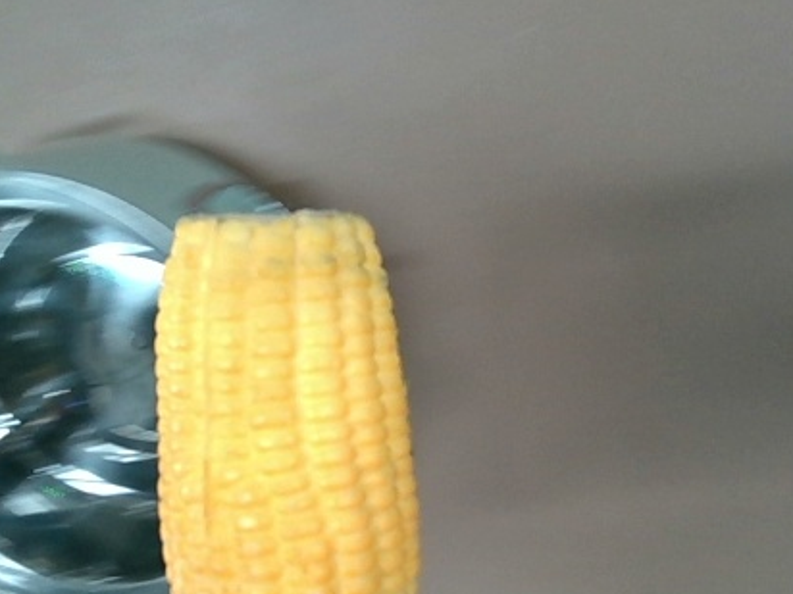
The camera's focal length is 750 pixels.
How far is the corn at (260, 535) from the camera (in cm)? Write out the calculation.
Real size ≈ 4.8 cm
Edge pixels: (164, 540), (416, 527)
Apparent size = √((416 - 164)² + (540 - 527)²) = 252 px
Distance = focal length × real size / apparent size = 750 × 4.8 / 252 = 14.3 cm
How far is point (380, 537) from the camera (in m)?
0.137
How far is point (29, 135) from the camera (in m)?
0.438
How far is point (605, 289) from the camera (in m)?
0.422
